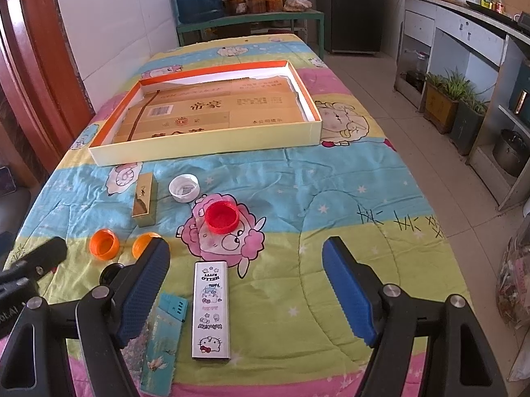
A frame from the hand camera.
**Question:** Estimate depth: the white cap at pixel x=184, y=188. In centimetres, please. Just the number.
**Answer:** 25.7

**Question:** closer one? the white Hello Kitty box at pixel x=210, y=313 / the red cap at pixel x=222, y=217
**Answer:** white Hello Kitty box

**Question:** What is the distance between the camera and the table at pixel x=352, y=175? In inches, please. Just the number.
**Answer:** 9.9

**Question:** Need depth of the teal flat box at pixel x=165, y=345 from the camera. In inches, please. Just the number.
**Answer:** 5.4

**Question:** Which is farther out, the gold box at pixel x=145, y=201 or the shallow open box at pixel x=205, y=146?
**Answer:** shallow open box

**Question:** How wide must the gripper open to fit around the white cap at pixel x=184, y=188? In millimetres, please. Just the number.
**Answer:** 31

